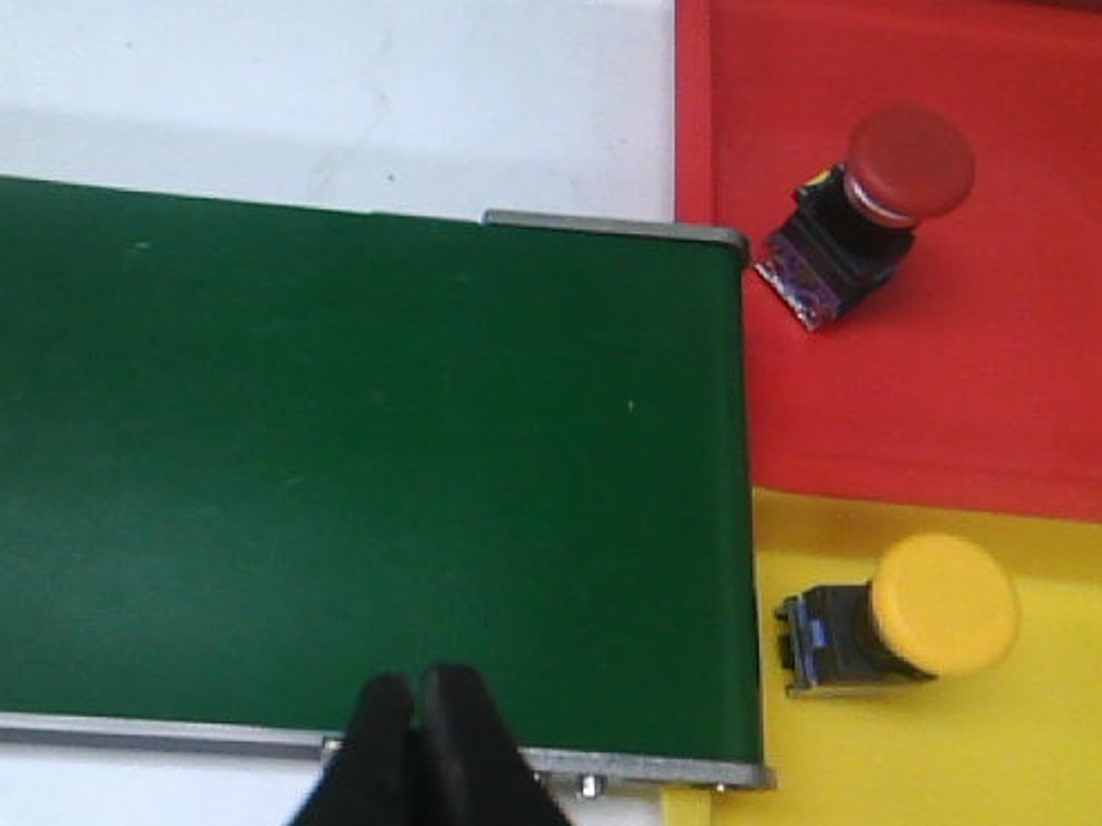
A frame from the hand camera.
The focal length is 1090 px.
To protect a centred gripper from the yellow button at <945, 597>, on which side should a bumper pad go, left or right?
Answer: right
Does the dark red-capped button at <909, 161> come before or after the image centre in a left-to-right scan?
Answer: after
